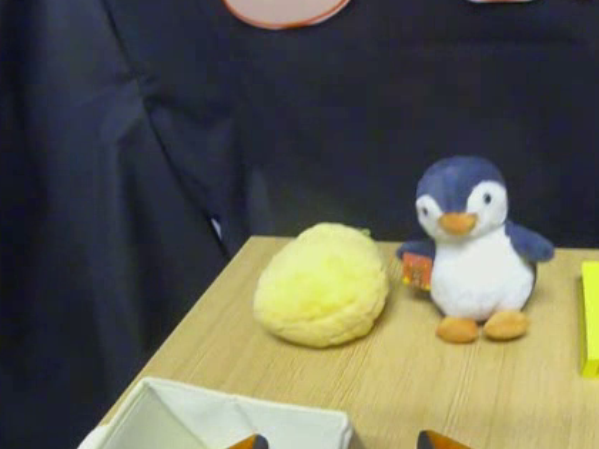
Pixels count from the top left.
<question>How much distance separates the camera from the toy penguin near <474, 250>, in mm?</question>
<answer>Roughly 472 mm.</answer>
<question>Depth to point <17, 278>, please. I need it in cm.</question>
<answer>Roughly 85.5 cm.</answer>
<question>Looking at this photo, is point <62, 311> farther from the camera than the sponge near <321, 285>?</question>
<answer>Yes.</answer>
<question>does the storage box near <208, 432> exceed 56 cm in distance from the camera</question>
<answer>No.</answer>
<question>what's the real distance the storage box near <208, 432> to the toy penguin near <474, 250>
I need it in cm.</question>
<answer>Roughly 33.8 cm.</answer>
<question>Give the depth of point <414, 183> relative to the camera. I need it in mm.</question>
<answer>Roughly 808 mm.</answer>
